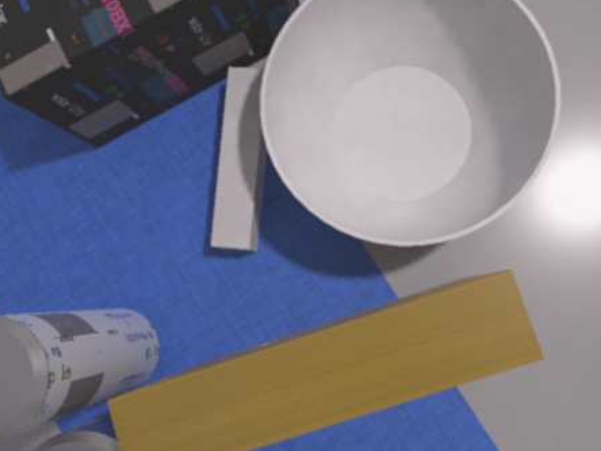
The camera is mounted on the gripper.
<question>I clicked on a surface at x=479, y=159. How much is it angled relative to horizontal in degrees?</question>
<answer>49°</answer>
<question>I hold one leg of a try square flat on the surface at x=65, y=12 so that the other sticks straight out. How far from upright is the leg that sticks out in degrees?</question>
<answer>0°</answer>
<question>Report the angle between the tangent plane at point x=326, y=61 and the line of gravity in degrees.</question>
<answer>34°</answer>
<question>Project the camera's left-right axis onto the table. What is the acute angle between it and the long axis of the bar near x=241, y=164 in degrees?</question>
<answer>85°</answer>
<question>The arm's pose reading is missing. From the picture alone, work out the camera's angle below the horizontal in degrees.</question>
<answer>80°</answer>
